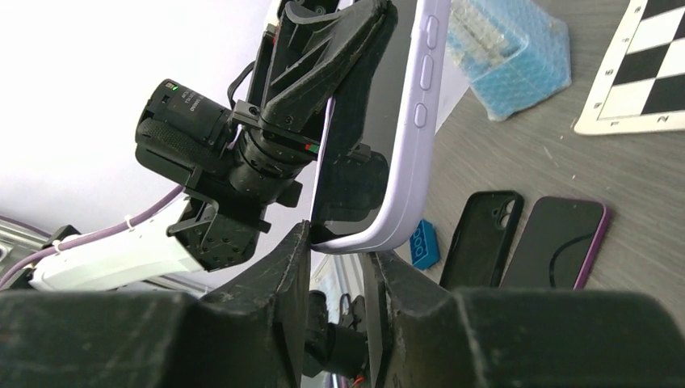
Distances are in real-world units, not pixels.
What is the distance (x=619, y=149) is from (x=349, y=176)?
304 mm

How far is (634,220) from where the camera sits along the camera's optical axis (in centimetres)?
27.2

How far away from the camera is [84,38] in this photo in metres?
0.546

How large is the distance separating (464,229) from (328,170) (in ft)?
1.066

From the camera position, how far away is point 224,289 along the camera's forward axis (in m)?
0.080

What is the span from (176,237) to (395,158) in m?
0.271

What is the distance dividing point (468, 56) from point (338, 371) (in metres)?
0.427

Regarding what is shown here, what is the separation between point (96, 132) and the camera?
60.9cm

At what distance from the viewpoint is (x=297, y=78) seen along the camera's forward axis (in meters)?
0.184

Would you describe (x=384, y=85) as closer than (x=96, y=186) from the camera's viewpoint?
Yes

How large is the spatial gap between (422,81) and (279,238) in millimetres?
681

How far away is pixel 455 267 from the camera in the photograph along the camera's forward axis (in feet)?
1.357

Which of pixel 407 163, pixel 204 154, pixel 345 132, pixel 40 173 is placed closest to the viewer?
pixel 407 163

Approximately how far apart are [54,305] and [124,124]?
2.275 feet

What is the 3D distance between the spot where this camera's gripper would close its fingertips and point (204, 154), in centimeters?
16.5

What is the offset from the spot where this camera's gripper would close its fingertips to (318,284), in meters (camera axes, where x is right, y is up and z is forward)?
(-0.053, -0.176, 0.609)

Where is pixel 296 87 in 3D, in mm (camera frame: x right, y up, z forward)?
(-22, 51, 165)

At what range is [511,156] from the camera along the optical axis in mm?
423

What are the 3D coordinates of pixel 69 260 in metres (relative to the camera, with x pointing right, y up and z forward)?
(-0.271, -0.064, 0.340)

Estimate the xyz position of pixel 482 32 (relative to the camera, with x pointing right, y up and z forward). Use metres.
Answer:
(0.155, 0.182, 0.388)

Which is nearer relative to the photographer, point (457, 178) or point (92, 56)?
point (457, 178)

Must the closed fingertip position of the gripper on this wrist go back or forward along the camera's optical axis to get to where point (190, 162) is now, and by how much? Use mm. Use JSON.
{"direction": "forward", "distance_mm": 120}

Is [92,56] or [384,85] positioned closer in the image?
[384,85]

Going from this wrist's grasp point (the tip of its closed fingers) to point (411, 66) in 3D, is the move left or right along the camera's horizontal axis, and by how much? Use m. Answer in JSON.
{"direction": "right", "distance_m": 0.022}

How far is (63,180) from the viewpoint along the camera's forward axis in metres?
0.638

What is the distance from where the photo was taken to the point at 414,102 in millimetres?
97

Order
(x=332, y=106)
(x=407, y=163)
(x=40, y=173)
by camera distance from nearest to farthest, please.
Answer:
(x=407, y=163), (x=332, y=106), (x=40, y=173)
